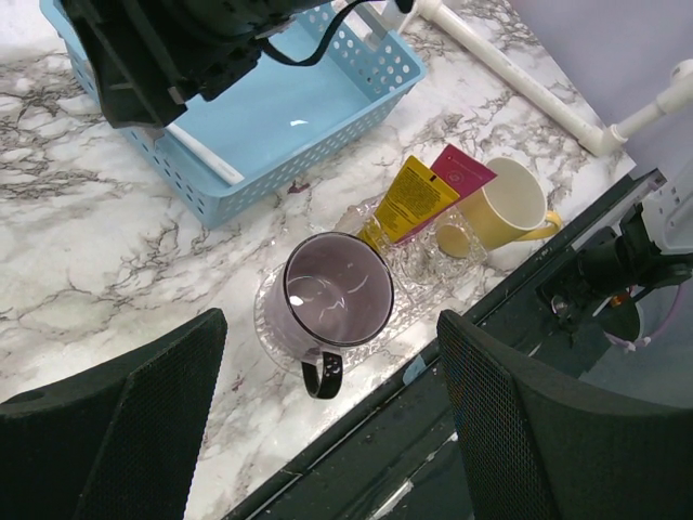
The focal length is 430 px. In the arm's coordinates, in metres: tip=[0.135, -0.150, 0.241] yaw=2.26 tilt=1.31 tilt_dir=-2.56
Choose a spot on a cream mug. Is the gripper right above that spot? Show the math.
Cream mug: at (518, 216)
Spot straight below the gripper: (237, 396)
Offset right in the image: about 0.255 m
Offset up in the image: about 0.182 m
Image right, in the arm's axes = (cos(yaw), sin(yaw)) = (cos(2.26), sin(2.26)) = (-0.636, 0.772)
Image up, in the arm's axes = (-sin(yaw), cos(yaw)) = (-0.772, -0.636)
Move = offset right * image right + offset up * image up = 0.255 * (-0.636, 0.772) + 0.182 * (-0.772, -0.636) = (-0.303, 0.081) m
Target = tip + move = (0.135, -0.150) + (-0.303, 0.081) = (-0.168, -0.069) m
Distance to move = sqrt((-0.303)^2 + 0.081^2) = 0.314 m
Lined up (within 0.02 m)? 0.314 >= 0.02, so no
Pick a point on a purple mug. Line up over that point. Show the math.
Purple mug: at (330, 298)
Spot straight below the gripper: (237, 396)
Offset right in the image: about 0.074 m
Offset up in the image: about 0.090 m
Image right, in the arm's axes = (cos(yaw), sin(yaw)) = (cos(2.26), sin(2.26)) = (-0.636, 0.772)
Image up, in the arm's axes = (-sin(yaw), cos(yaw)) = (-0.772, -0.636)
Move = offset right * image right + offset up * image up = 0.074 * (-0.636, 0.772) + 0.090 * (-0.772, -0.636) = (-0.117, 0.000) m
Target = tip + move = (0.135, -0.150) + (-0.117, 0.000) = (0.018, -0.150) m
Distance to move = sqrt((-0.117)^2 + 0.000^2) = 0.117 m
Already lined up (within 0.02 m)? 0.117 >= 0.02, so no
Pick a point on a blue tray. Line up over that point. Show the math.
Blue tray: at (285, 118)
Spot straight below the gripper: (237, 396)
Offset right in the image: about 0.019 m
Offset up in the image: about 0.293 m
Image right, in the arm's axes = (cos(yaw), sin(yaw)) = (cos(2.26), sin(2.26)) = (-0.636, 0.772)
Image up, in the arm's axes = (-sin(yaw), cos(yaw)) = (-0.772, -0.636)
Move = offset right * image right + offset up * image up = 0.019 * (-0.636, 0.772) + 0.293 * (-0.772, -0.636) = (-0.238, -0.172) m
Target = tip + move = (0.135, -0.150) + (-0.238, -0.172) = (-0.103, -0.322) m
Distance to move = sqrt((-0.238)^2 + (-0.172)^2) = 0.294 m
Already lined up (within 0.02 m)? 0.294 >= 0.02, so no
